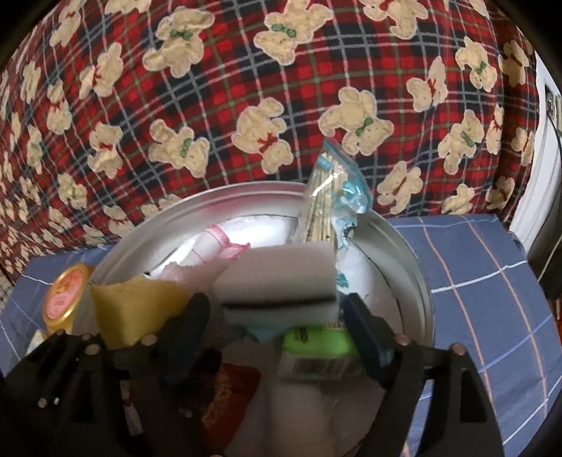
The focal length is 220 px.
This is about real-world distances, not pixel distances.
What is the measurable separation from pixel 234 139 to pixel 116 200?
18.5cm

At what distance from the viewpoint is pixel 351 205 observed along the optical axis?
0.508 feet

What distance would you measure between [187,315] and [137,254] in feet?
0.50

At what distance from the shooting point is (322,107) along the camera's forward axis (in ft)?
0.56

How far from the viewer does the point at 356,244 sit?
191mm

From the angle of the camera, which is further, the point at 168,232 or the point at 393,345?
the point at 168,232

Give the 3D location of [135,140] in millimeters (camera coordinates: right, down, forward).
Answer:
(-153, -110, 180)

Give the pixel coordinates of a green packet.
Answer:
(318, 343)

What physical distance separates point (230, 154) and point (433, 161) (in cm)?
23.7

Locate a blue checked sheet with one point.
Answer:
(474, 274)

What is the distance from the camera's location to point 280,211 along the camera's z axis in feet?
0.77

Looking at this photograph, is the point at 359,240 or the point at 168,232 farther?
the point at 168,232

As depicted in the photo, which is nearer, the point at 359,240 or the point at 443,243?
the point at 359,240

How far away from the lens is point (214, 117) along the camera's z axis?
0.595ft

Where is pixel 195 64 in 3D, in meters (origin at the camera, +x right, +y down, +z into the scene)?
(-0.073, -0.162, 0.139)

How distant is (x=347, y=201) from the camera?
155mm

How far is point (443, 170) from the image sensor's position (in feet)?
0.65

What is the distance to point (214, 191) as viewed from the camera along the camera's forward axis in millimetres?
224

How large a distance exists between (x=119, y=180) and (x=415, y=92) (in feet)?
1.14
